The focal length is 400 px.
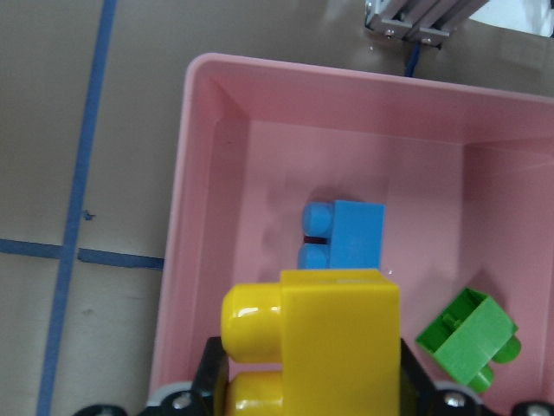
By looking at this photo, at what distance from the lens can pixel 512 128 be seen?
293 millimetres

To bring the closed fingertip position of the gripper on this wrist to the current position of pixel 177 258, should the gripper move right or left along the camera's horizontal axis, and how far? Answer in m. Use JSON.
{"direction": "left", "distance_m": 0.070}

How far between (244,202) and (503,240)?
22.3cm

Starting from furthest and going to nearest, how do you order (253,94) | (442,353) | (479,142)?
(479,142)
(442,353)
(253,94)

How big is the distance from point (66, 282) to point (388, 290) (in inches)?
10.62

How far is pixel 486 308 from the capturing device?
0.305m

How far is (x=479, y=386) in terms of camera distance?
1.015 ft

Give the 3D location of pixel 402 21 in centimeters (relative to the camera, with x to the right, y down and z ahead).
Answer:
(9.6, -14.7, 31.3)

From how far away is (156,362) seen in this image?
213 millimetres

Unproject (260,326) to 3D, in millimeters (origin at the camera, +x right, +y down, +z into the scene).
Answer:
(-6, 39, 133)

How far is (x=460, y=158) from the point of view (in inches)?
13.42

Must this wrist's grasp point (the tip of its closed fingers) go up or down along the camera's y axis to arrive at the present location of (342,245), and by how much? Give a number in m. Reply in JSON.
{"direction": "up", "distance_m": 0.031}

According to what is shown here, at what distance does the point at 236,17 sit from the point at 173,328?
0.800 ft

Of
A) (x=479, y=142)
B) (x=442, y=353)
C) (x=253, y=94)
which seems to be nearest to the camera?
(x=253, y=94)

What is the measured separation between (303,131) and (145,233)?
150 millimetres

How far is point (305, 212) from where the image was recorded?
306 mm

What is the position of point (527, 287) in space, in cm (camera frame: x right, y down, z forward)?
(21.4, 6.7, 34.5)

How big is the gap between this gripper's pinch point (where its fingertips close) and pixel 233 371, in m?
0.073

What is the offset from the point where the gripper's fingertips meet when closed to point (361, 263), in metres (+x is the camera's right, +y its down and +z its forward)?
(0.048, -0.018, 0.133)

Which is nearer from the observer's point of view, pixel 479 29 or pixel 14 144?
pixel 14 144

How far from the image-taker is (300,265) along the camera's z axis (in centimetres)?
30.3

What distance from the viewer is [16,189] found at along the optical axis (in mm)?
306

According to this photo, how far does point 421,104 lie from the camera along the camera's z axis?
0.855 feet

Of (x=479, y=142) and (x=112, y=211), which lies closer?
(x=112, y=211)

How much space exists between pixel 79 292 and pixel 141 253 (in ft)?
0.181

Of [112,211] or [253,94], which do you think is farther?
[112,211]

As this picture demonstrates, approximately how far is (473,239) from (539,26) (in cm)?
20.5
